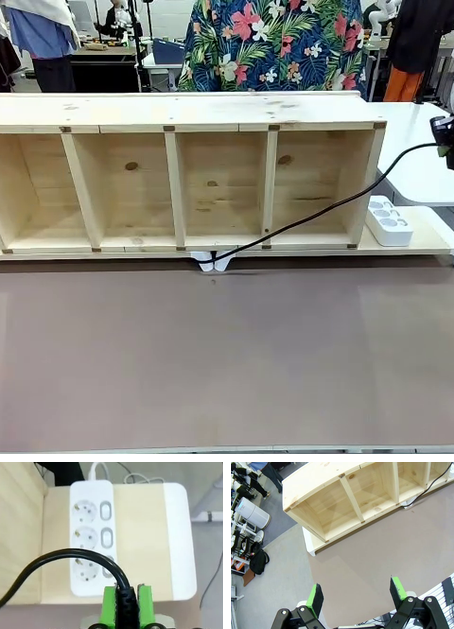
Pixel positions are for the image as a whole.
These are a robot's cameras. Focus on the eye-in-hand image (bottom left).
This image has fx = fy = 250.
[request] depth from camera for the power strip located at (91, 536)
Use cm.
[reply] ~36 centimetres
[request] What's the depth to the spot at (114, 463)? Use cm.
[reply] ~152 centimetres
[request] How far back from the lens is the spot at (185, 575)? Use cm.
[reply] ~38 centimetres
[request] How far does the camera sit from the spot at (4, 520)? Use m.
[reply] ~0.26 metres
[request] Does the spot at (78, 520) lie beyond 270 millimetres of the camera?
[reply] yes
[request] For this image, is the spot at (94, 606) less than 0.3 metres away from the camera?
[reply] no
